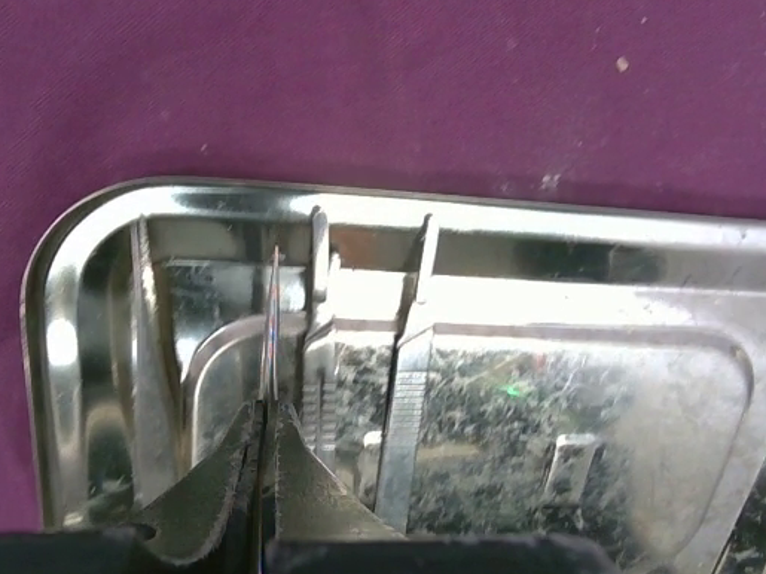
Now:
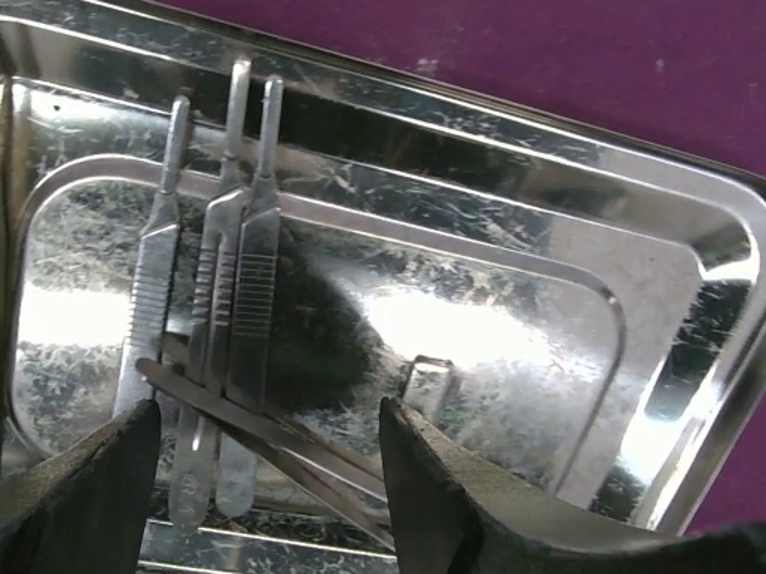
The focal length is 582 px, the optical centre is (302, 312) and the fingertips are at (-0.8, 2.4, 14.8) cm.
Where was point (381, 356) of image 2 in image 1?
[527, 442]
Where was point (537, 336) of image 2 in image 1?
[670, 399]
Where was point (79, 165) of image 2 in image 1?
[236, 326]
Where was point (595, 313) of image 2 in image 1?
[723, 368]
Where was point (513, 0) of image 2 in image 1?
[627, 109]
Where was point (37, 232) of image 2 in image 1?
[204, 392]
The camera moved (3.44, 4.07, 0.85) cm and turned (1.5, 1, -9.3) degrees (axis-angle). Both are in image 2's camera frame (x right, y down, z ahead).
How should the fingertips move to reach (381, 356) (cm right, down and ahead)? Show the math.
Same point in image 1: (527, 442)
Lens distortion: small
With the camera's turn undone = (527, 442) rotated by (-1.5, -1, 9.3) degrees = (492, 491)
Disparity in y = 491 - 356 = 135 px
Pixels from centre = 491 - 312 = 179 px
Depth = (focal length * move down - pixels from centre * move ahead) / disparity = (582 * 4.07 - 179 * 0.85) / 135 = (2368.74 - 152.15) / 135 = 2216.59 / 135 = 16.4 cm
Right of the camera = (x - centre x) * depth / focal length = (381 - 302) * 16.4 / 582 = 2.2 cm
Down from the camera = (y - centre y) * depth / focal length = (356 - 312) * 16.4 / 582 = 1.2 cm
Offset = (right, down, depth) - fingertips = (2.2, 1.2, 16.4) - (-0.8, 2.4, 14.8) = (3.0, -1.2, 1.6) cm
Between the fingers? no
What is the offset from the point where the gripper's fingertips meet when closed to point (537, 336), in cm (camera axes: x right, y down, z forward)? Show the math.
Same point in image 1: (670, 399)
Lens distortion: small
With the camera's turn undone = (670, 399) rotated by (-1.5, -1, 9.3) degrees = (638, 471)
Disparity in y = 471 - 336 = 135 px
Pixels from centre = 471 - 312 = 159 px
Depth = (focal length * move down - pixels from centre * move ahead) / disparity = (582 * 4.07 - 159 * 0.85) / 135 = (2368.74 - 135.15) / 135 = 2233.59 / 135 = 16.5 cm
Right of the camera = (x - centre x) * depth / focal length = (537 - 302) * 16.5 / 582 = 6.7 cm
Down from the camera = (y - centre y) * depth / focal length = (336 - 312) * 16.5 / 582 = 0.7 cm
Offset = (right, down, depth) - fingertips = (6.7, 0.7, 16.5) - (-0.8, 2.4, 14.8) = (7.5, -1.7, 1.7) cm
Between the fingers? no
